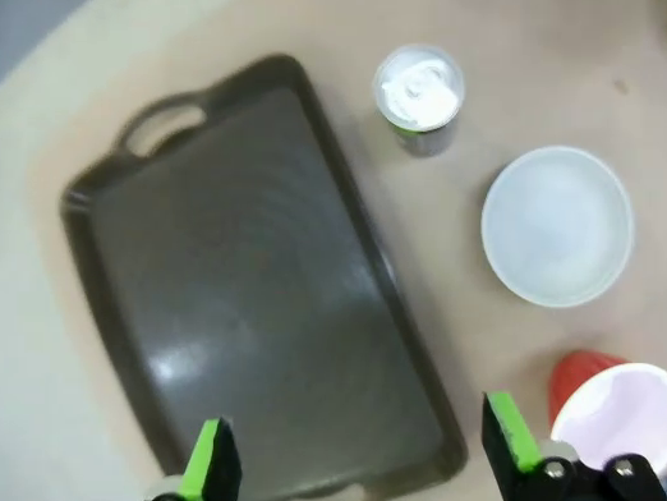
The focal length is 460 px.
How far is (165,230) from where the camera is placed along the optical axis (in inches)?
14.96

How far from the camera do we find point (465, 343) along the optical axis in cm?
36.5

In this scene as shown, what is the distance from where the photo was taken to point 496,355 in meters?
0.363

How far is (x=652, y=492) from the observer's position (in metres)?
0.074

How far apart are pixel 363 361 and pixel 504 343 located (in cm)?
11.8

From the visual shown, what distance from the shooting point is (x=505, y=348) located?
14.28 inches

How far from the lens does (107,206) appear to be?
0.388 metres

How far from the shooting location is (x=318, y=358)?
367mm

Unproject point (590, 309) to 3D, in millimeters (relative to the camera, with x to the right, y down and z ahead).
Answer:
(222, 52, 356)

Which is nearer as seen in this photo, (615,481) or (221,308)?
(615,481)

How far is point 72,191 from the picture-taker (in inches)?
15.70

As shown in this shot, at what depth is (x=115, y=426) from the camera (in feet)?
1.309

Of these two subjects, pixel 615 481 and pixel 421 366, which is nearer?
pixel 615 481

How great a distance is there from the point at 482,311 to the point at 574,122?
0.181m

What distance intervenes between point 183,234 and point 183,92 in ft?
0.412

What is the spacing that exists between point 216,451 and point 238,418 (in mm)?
280

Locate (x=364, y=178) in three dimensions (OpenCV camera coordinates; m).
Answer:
(0.025, -0.058, 0.366)

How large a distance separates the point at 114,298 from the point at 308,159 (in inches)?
8.56

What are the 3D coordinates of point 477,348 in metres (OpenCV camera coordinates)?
(0.119, 0.081, 0.365)

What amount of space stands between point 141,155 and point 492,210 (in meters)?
0.302
